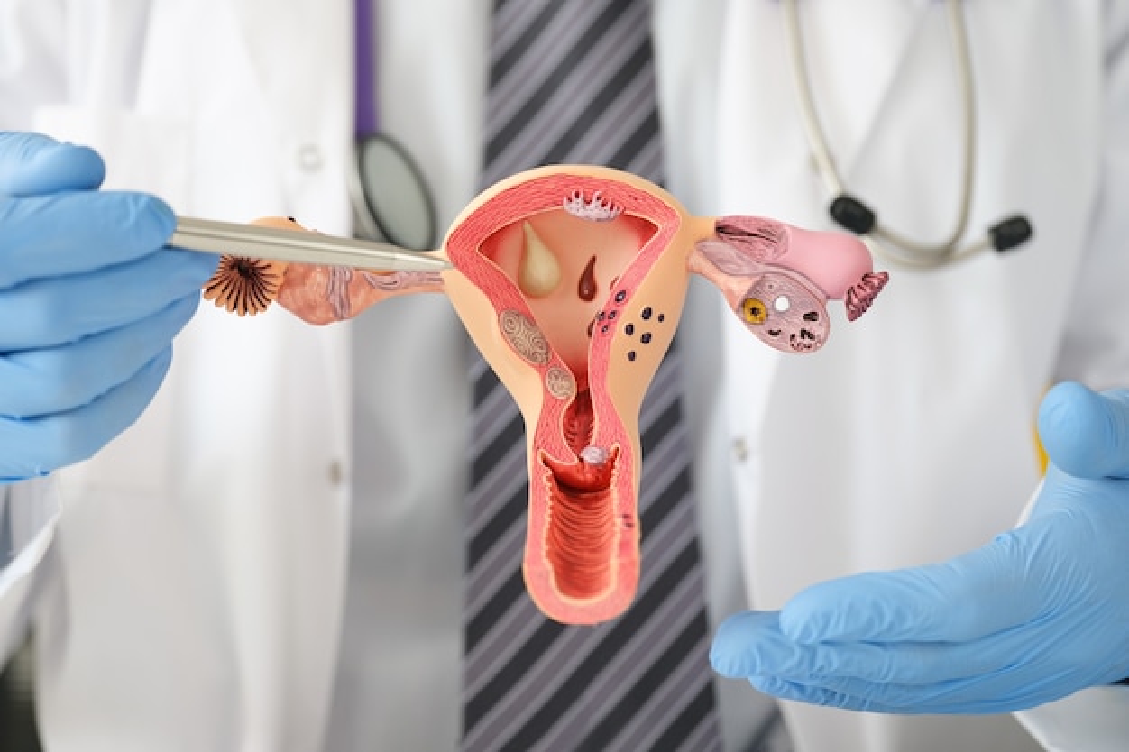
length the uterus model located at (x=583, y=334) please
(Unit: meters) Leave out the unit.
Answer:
0.170
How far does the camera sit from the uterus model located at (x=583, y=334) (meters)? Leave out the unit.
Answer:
0.472
